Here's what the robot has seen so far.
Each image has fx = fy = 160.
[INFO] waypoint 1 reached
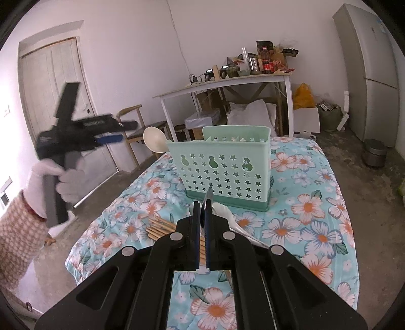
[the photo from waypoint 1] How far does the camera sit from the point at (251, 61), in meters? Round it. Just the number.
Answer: 1.1
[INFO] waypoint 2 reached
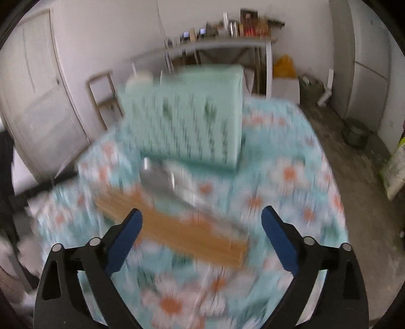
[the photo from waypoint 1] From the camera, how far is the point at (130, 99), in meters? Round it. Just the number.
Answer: 1.6
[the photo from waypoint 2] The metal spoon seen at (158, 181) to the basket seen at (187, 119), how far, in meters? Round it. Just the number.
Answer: 0.1
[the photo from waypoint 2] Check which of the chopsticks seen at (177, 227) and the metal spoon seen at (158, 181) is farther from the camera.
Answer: metal spoon
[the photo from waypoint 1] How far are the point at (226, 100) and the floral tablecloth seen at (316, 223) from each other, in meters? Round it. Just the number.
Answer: 2.2
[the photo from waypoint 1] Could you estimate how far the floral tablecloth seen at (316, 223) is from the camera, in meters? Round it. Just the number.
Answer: 0.2
